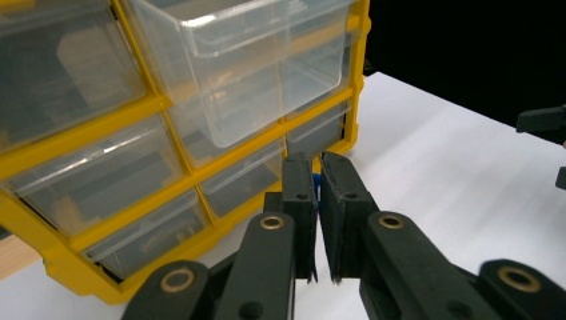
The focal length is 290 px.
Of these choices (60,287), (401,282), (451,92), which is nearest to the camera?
(401,282)

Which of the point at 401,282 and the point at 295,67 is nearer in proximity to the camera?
the point at 401,282

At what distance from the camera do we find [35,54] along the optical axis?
0.173m

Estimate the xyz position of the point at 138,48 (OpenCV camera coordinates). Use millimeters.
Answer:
(-103, -79, 204)

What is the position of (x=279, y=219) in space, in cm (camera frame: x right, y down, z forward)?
(-0.1, 1.5, 7.4)

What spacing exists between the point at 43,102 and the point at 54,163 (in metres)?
0.044

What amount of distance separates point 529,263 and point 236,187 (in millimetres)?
350

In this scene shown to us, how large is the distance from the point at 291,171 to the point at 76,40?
17.8 cm

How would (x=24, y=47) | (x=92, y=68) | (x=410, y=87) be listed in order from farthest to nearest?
(x=410, y=87) → (x=92, y=68) → (x=24, y=47)

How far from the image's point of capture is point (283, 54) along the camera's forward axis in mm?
175

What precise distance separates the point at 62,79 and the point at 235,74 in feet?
0.401

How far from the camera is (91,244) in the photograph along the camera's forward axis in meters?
0.263

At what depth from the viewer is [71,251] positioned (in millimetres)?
250

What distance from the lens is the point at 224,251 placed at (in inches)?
14.40

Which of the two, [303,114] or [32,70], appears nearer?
[32,70]

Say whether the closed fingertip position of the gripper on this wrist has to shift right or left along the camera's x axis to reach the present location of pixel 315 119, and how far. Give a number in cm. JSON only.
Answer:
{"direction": "right", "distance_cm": 3.2}

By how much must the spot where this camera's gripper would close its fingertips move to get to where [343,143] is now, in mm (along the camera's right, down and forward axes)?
(85, -34, 342)

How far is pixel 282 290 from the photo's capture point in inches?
2.07

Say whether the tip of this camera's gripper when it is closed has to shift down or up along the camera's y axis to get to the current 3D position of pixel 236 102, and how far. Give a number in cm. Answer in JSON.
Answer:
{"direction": "up", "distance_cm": 4.2}

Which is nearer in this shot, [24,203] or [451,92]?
[24,203]

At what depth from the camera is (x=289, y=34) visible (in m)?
0.170

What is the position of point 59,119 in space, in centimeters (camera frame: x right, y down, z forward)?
(-15.6, -2.8, 20.0)

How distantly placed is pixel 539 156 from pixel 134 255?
576 millimetres

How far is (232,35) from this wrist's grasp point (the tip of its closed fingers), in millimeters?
75

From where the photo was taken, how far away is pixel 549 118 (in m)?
0.312

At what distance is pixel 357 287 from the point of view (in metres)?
0.324

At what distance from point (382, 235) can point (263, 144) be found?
0.276 metres
